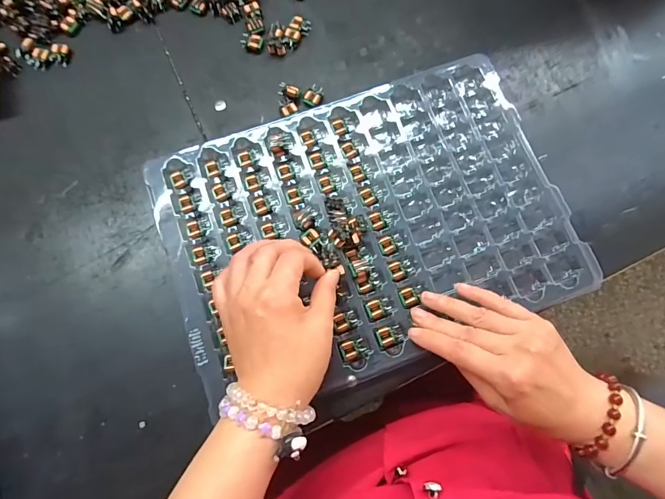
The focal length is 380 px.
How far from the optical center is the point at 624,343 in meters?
0.977

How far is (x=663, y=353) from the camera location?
96.6 cm

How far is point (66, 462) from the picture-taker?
12.15 inches

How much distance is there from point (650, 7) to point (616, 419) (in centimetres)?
46.7

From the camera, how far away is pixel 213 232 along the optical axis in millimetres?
333

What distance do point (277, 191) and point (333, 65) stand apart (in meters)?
0.147

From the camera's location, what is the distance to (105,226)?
348 millimetres

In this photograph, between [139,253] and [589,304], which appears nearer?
[139,253]

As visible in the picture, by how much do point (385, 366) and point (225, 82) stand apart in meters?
0.306

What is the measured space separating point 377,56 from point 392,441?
0.357 meters

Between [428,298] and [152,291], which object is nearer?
[428,298]

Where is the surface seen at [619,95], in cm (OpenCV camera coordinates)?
(28.5, -15.3, 36.4)

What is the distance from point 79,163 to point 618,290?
1198 millimetres

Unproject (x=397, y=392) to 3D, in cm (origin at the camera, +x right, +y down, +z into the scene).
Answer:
(8.6, 18.7, 49.4)

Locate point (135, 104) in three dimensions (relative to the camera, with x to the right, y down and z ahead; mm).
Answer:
(-189, -139, 374)

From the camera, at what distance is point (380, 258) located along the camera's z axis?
32.3 cm

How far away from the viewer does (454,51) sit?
381 mm

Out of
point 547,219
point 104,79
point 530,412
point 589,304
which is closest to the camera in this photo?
point 530,412

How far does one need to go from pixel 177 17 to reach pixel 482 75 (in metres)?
0.310

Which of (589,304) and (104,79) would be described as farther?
(589,304)

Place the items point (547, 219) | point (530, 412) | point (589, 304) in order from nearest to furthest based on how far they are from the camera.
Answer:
1. point (530, 412)
2. point (547, 219)
3. point (589, 304)

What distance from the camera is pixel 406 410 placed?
1.560 feet

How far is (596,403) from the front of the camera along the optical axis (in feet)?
0.853
